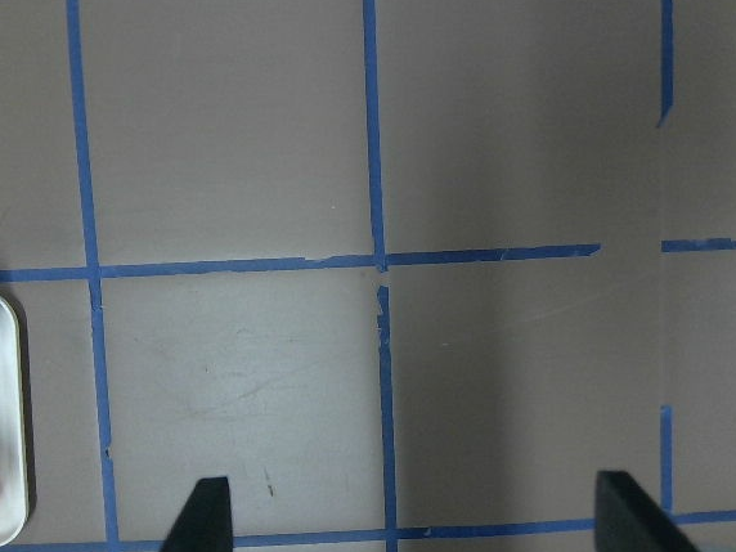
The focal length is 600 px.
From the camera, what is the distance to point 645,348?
0.512 metres

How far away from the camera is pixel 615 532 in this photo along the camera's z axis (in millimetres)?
135

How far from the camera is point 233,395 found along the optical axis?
20.02 inches

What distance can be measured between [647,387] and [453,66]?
32.0 cm

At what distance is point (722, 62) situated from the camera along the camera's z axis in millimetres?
492

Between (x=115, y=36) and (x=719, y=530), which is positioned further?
(x=719, y=530)

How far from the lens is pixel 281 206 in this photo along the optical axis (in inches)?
19.48

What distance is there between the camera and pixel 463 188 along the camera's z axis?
49.7 centimetres

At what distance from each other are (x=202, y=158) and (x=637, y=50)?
0.370 meters

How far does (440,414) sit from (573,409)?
0.377ft

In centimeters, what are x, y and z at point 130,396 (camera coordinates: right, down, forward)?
(-20.2, 10.3, 50.7)

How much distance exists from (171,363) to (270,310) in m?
0.096

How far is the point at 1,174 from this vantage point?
487 mm

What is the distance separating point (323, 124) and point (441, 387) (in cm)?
24.4

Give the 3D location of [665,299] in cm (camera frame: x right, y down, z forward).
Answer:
(25.4, 2.0, 50.9)

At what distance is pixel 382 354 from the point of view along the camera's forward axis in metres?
0.508

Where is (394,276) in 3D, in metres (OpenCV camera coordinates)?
(0.022, 0.000, 0.502)

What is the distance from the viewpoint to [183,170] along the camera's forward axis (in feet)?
1.609

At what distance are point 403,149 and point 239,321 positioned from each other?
0.651 ft
